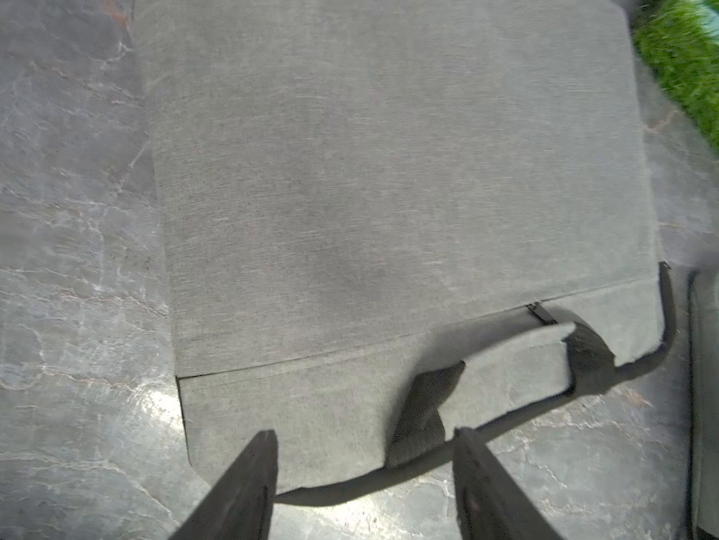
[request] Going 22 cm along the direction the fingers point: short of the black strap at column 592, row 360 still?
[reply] No.
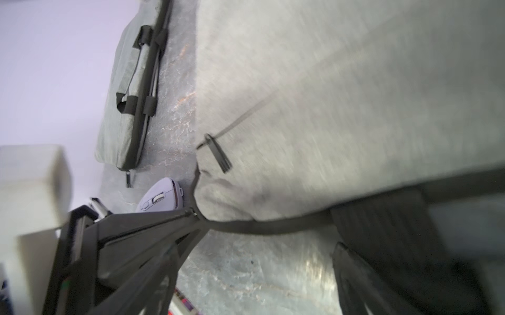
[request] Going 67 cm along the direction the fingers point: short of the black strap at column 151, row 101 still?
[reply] No.
